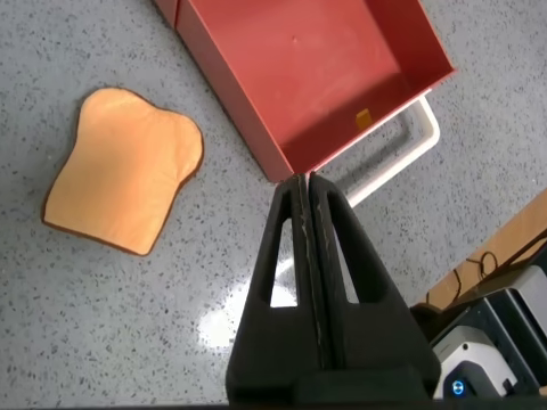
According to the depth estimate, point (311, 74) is 355 mm from the camera.
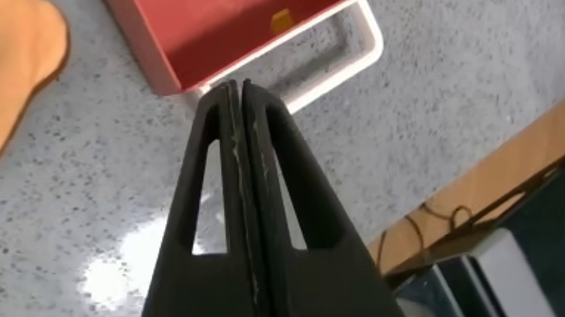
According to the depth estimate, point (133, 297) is 323 mm from the camera.
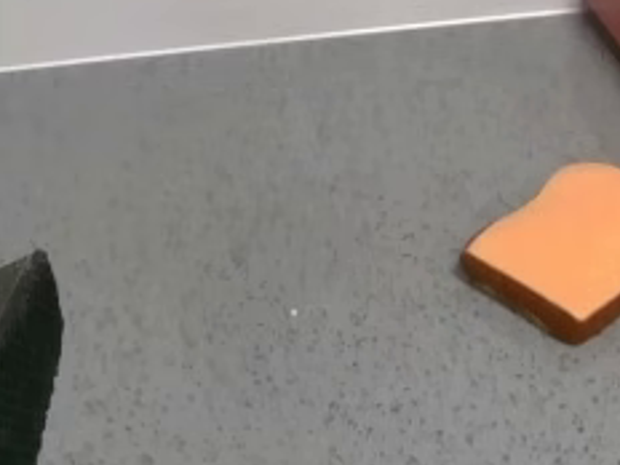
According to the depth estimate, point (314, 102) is 630 mm from the camera.
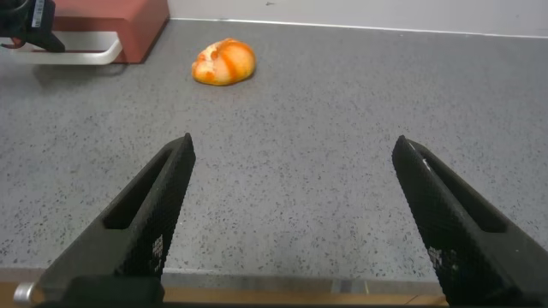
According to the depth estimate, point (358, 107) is 416 mm from the camera.
